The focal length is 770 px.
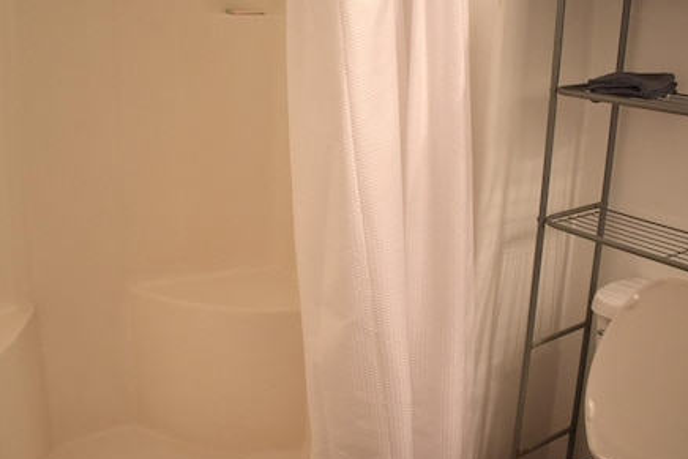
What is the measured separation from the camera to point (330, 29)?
4.32ft

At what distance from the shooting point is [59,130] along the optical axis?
2.05 m

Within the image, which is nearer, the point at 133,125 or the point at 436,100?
the point at 436,100

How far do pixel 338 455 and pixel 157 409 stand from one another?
89cm

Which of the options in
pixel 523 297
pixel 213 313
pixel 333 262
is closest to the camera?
pixel 333 262

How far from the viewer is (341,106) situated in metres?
1.34

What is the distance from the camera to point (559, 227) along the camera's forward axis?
1630mm

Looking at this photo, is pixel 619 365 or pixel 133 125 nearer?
pixel 619 365

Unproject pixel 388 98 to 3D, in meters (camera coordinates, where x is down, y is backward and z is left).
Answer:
(-0.24, -1.40, -0.08)

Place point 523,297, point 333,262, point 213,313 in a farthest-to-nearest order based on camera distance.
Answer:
1. point 213,313
2. point 523,297
3. point 333,262

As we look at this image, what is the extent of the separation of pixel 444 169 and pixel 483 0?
35 centimetres

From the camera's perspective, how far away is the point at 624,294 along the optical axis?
1.63 m

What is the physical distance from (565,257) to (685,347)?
1.38 ft

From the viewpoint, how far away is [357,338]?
4.76 feet

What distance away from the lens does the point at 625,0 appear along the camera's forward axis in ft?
5.39

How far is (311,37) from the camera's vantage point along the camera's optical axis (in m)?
1.35

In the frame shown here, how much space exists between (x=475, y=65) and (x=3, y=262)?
1.29 m

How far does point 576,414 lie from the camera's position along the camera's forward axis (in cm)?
187

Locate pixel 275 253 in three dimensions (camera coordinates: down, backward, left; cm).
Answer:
(7, -240, 21)

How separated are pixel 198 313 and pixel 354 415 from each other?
30.6 inches

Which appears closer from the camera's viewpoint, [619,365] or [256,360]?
[619,365]

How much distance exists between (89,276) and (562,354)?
129 cm

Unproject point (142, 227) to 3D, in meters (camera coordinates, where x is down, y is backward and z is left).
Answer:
(0.00, -2.22, 0.57)
